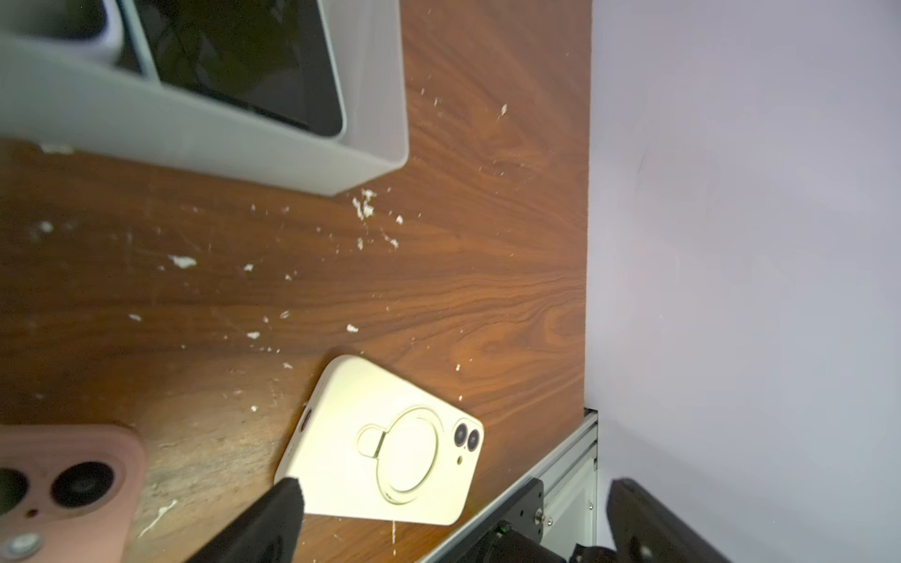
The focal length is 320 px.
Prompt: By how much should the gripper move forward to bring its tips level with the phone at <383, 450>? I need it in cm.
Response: Still 6.7 cm.

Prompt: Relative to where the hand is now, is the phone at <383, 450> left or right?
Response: Confirmed: left.

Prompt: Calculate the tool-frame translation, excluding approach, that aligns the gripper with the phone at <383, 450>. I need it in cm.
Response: It's 4.0 cm to the left and 7.3 cm down in the gripper's frame.

